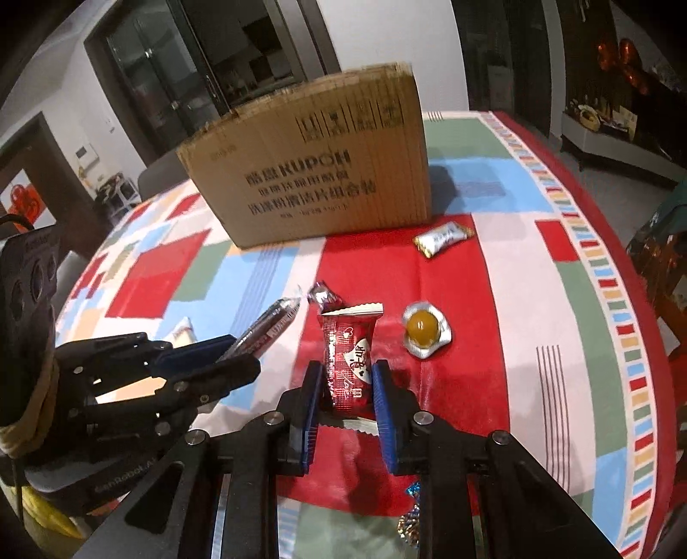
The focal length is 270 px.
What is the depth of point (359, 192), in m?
0.227
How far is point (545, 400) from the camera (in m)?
0.131
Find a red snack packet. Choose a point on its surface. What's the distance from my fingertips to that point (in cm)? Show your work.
Where the fingertips would meet: at (349, 369), depth ≈ 12.9 cm
Red snack packet: at (347, 329), depth ≈ 12.5 cm
Ahead = object depth - fingertip depth = 12.5 - 12.9 = -0.4 cm
Right of the fingertips ≈ -0.1 cm
Down from the fingertips ≈ -2.1 cm
Distance = sqrt(ahead^2 + right^2 + down^2) = sqrt((-0.4)^2 + (-0.1)^2 + (-2.1)^2) = 2.1 cm
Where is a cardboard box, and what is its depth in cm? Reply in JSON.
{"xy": [325, 156], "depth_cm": 20.0}
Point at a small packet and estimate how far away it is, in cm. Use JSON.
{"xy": [433, 241], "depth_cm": 22.8}
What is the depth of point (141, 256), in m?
0.441
